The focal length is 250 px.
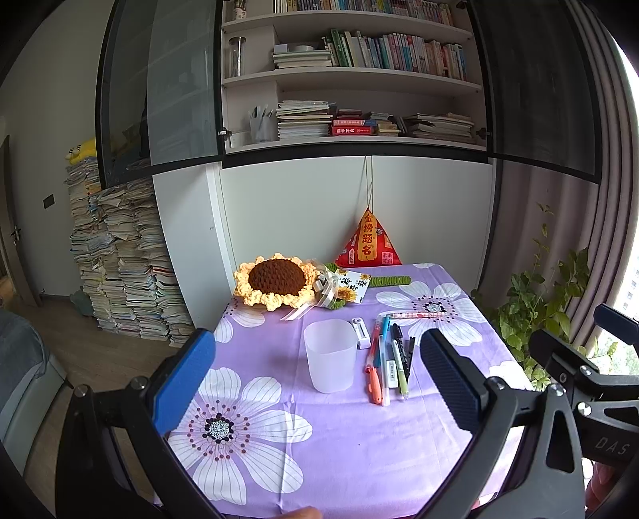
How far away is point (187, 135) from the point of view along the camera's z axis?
66.5 cm

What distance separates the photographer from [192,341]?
0.299ft

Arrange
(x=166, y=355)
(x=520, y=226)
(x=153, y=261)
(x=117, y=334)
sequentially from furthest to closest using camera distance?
(x=117, y=334) > (x=166, y=355) > (x=153, y=261) > (x=520, y=226)

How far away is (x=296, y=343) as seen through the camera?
0.441 meters

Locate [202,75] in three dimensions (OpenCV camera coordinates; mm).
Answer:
(-402, -628, 580)

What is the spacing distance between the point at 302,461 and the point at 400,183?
82.7 centimetres

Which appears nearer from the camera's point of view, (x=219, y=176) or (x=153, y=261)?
(x=219, y=176)

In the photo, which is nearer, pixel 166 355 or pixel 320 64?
pixel 320 64

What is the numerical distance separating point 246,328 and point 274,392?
0.596ft

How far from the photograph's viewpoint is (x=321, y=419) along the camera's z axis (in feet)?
0.963

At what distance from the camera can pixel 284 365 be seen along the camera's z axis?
392mm

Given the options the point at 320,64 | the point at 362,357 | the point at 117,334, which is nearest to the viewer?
the point at 362,357

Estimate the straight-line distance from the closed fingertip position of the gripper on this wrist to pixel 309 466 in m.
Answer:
0.243

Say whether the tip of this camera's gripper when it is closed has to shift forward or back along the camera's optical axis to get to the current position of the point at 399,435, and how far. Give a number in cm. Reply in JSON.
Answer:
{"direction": "forward", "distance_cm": 12.6}

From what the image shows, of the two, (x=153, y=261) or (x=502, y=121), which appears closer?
(x=502, y=121)

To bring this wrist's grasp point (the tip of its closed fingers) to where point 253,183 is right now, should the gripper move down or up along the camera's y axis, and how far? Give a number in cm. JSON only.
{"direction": "up", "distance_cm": 30.0}

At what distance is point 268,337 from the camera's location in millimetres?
459

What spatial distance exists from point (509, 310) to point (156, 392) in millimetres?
766

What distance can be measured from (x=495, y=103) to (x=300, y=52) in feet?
2.538

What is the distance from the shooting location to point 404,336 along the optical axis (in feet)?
1.436

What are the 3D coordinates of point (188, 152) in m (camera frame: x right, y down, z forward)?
(-0.452, -0.370, 0.690)

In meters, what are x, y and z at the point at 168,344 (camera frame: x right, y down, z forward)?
(-0.838, 0.462, 1.102)

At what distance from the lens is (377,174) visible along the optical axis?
2.569 ft

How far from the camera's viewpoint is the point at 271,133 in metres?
0.763

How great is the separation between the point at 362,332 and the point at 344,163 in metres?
0.562

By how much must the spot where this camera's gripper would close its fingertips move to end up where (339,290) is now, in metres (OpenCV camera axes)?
(0.041, 0.033, 0.422)

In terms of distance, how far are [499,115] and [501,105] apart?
0.046 m
